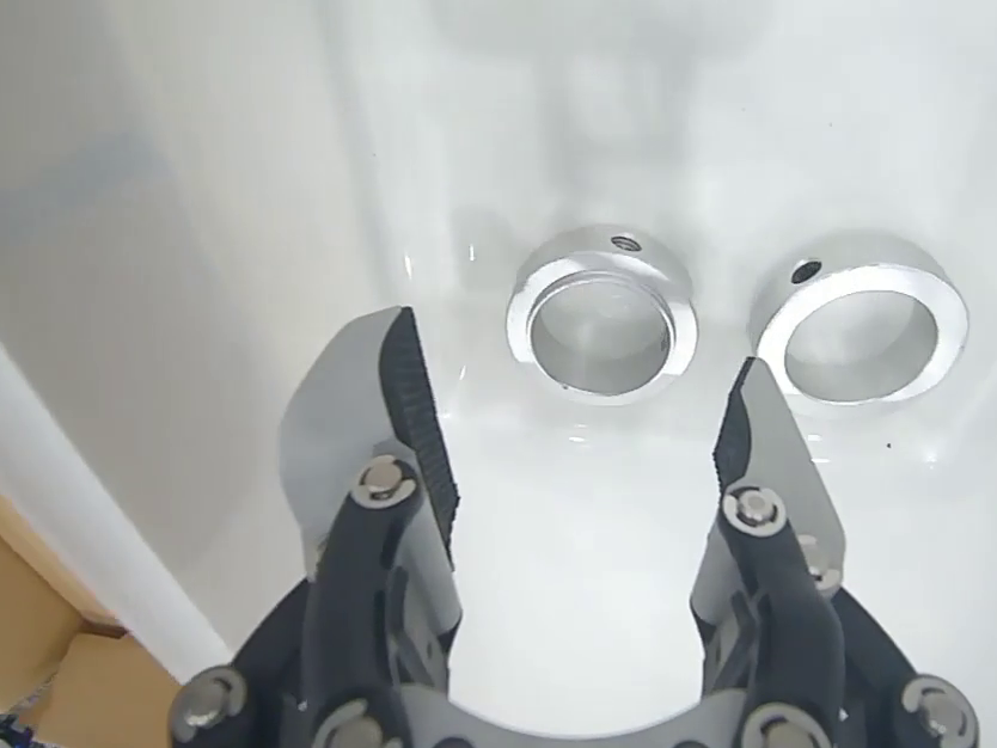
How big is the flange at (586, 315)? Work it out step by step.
Real span ≈ 4.6 cm
Edge pixels: (507, 315), (693, 315)
Apparent span = 693 - 507 = 186 px
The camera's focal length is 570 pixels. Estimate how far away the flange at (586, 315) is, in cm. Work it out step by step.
Distance = focal length × real span / apparent span = 570 × 4.6 / 186 = 14.1 cm
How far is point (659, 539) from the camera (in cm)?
21.9
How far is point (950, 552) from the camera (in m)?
0.21
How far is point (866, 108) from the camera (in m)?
0.12
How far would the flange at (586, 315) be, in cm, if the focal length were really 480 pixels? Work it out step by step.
Distance = focal length × real span / apparent span = 480 × 4.6 / 186 = 11.9 cm
